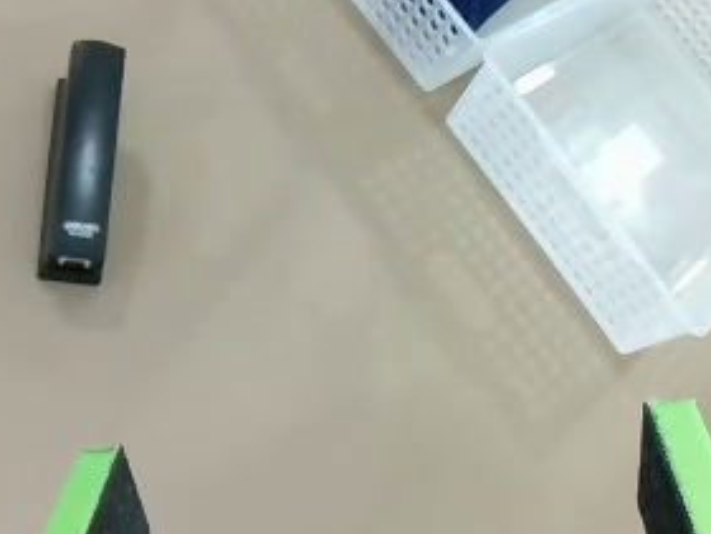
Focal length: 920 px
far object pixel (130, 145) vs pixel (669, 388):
pixel (669, 388)
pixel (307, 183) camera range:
20.9 in
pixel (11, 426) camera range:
16.2 in
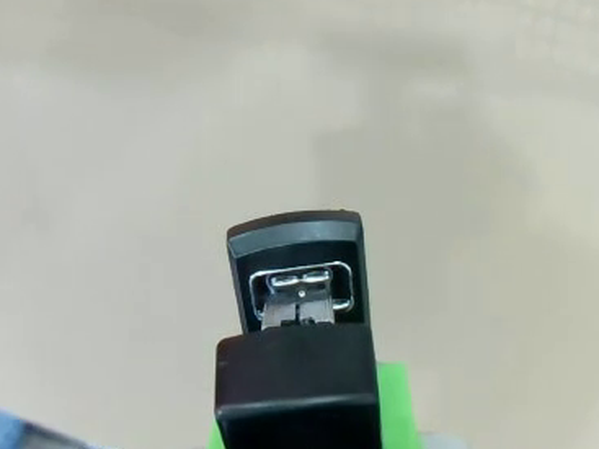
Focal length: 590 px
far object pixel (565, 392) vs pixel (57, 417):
pixel (57, 417)
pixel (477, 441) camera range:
15.3 in
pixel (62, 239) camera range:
16.2 in
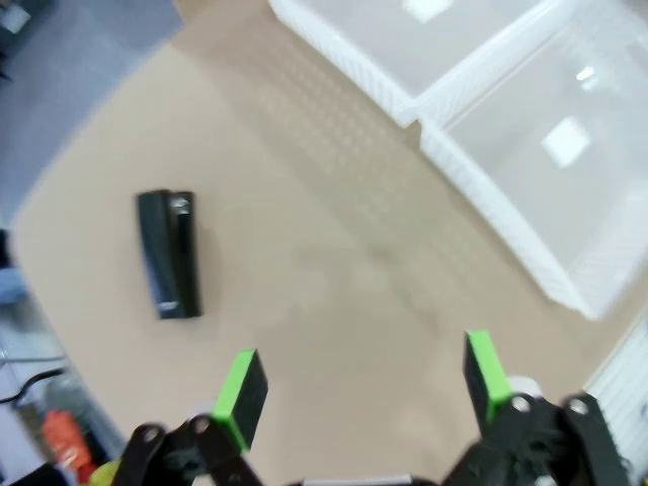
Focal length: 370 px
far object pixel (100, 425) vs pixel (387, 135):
pixel (100, 425)
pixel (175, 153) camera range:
13.5 in
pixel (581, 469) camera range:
2.5 in
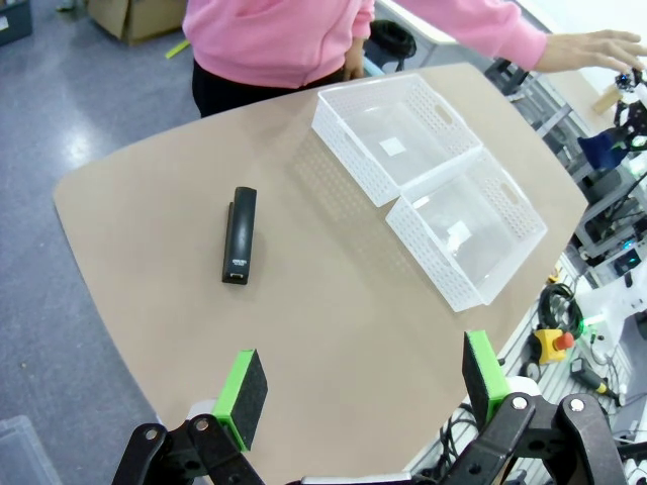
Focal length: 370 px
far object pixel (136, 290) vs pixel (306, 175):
pixel (306, 175)
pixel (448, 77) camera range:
36.4 in
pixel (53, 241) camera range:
46.6 in
